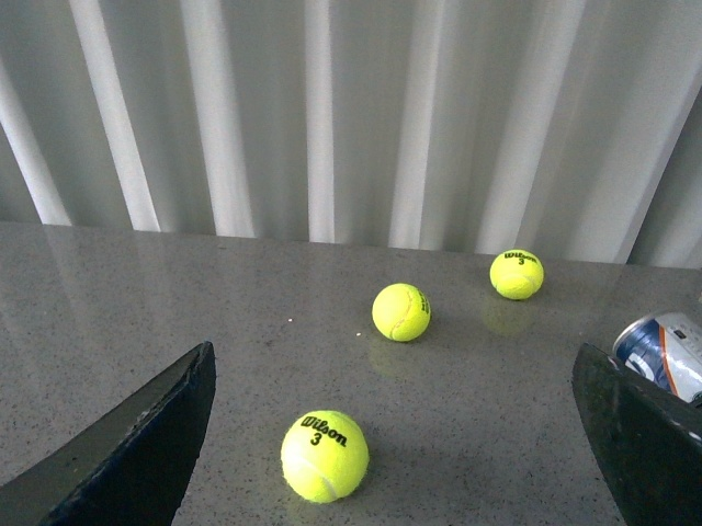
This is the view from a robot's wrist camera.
[INFO] closest between pixel (491, 168) and pixel (555, 350): pixel (555, 350)
[INFO] spatial distance pixel (491, 168) to pixel (555, 350) (millimeters): 283
[INFO] depth at pixel (26, 198) (millimeters): 732
